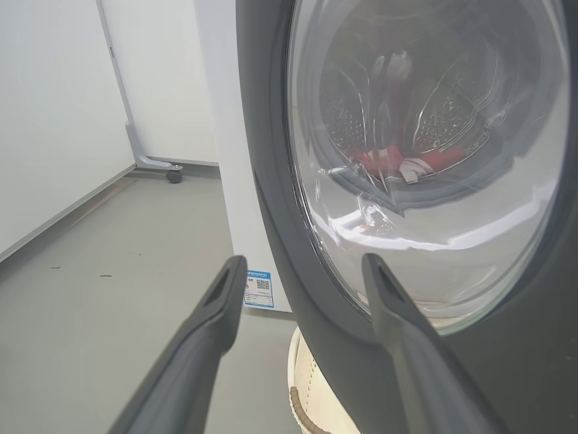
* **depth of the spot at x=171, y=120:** 1057 millimeters
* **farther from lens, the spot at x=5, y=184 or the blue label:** the spot at x=5, y=184
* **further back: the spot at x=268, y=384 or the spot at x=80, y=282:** the spot at x=80, y=282
